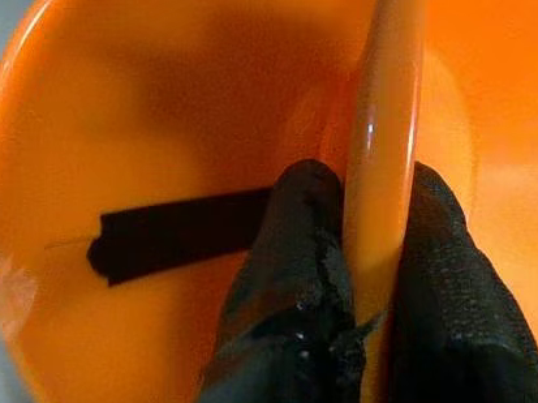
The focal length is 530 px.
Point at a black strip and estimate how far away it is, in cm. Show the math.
Location: (166, 234)
Edges: (174, 202), (187, 264)
Size in the image = sqrt((187 - 174)**2 + (264 - 202)**2) = 63 px
Actual size ~ 1.6 cm
Distance = focal length * actual size / size in the image = 530 * 1.6 / 63 = 13.5 cm
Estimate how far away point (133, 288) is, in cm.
12.1
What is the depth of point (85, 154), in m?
0.12
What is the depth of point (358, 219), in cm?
6.6
